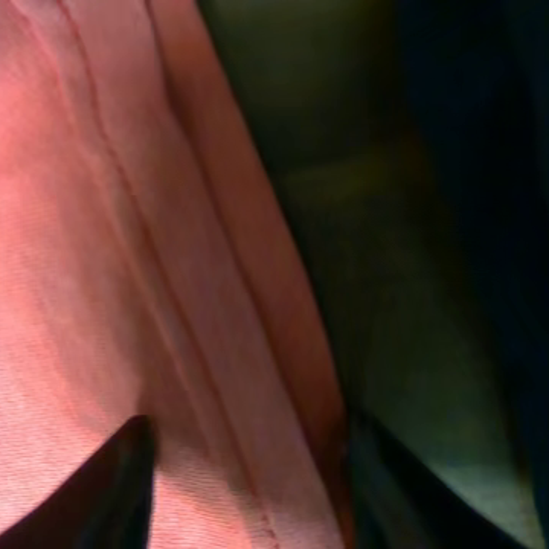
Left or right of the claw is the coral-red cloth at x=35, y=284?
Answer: Left, that's it.
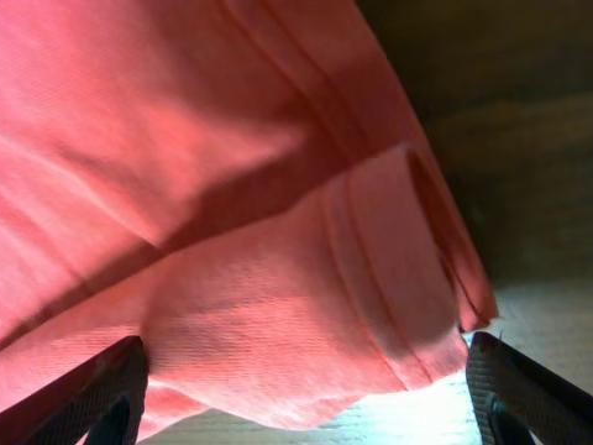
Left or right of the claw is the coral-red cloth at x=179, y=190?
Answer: Left, that's it.
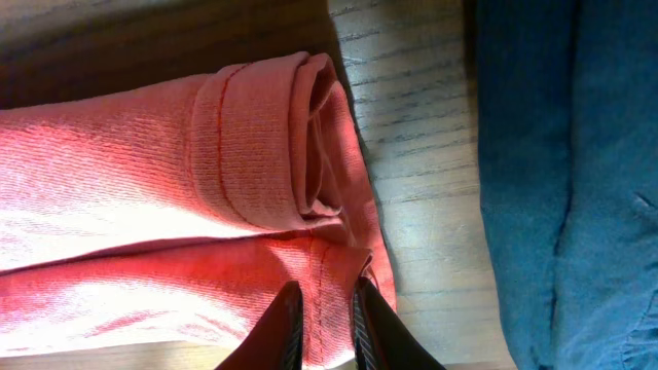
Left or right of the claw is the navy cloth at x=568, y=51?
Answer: Right, that's it.
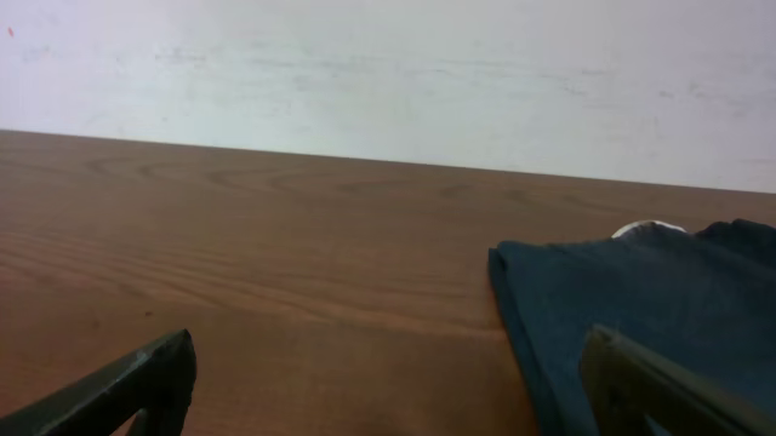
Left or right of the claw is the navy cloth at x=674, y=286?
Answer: Right, that's it.
